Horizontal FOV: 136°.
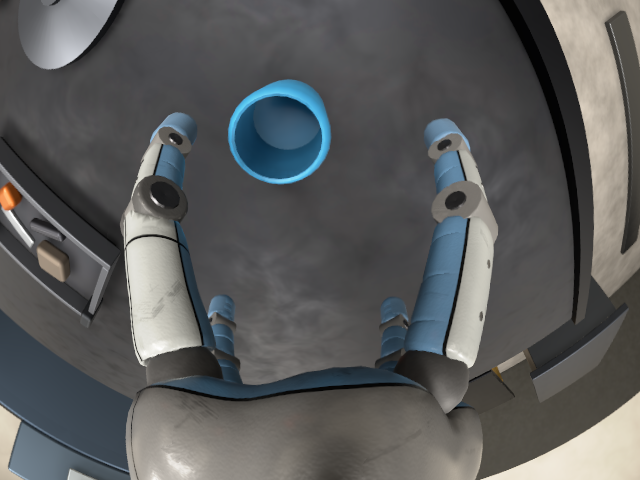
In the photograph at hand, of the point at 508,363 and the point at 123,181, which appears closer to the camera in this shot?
the point at 123,181

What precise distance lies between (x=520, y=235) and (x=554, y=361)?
1379 millimetres

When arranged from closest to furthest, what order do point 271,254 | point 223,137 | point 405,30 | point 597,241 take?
point 405,30 → point 223,137 → point 271,254 → point 597,241

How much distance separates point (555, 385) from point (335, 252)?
2.293m

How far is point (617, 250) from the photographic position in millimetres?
1526

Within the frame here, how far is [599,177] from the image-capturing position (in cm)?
109.0

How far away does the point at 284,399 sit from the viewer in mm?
31

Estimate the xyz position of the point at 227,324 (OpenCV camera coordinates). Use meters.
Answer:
(-0.050, 0.045, 0.135)

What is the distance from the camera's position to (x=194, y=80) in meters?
0.164

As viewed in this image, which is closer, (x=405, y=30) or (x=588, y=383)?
(x=405, y=30)

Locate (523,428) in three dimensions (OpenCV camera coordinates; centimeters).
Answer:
(251.3, 232.8, 208.0)

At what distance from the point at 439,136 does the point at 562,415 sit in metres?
3.955

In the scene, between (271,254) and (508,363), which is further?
(508,363)

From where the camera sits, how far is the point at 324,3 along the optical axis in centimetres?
13.6

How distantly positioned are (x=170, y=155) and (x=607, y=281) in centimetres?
382.2

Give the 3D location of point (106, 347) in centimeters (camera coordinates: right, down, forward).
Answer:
(-45.5, 22.9, 41.8)

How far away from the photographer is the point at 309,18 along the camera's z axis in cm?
14.3

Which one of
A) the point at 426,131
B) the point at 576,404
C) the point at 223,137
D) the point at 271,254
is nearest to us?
the point at 426,131

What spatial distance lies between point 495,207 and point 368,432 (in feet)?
0.927

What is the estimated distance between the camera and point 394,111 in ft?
0.610

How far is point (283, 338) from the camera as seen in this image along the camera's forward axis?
36.3 cm

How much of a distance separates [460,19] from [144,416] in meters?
0.258

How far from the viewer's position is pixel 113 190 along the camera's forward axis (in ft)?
0.703
